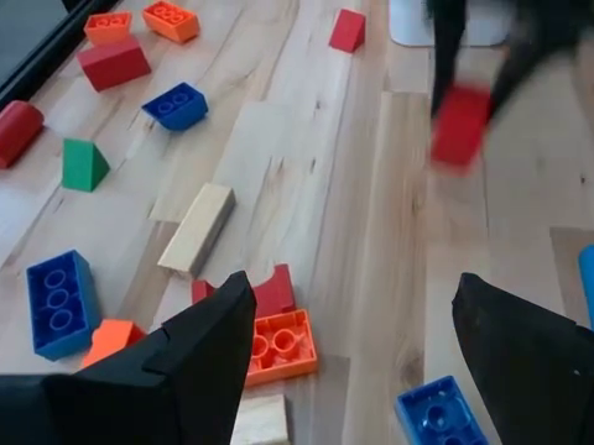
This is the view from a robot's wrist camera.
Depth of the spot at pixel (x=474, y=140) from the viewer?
Around 24.5 centimeters.
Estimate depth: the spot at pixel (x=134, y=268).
It's 29.1 centimeters away.
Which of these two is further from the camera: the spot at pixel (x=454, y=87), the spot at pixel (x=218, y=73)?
The spot at pixel (x=218, y=73), by depth.
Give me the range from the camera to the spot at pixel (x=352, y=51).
I'd say 42.5 centimeters.
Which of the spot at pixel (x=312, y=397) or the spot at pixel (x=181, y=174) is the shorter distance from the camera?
The spot at pixel (x=312, y=397) is closer to the camera.
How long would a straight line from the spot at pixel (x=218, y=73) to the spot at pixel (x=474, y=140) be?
28.3 centimeters
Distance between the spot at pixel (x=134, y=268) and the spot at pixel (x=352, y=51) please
My estimate is 30.9 centimeters.
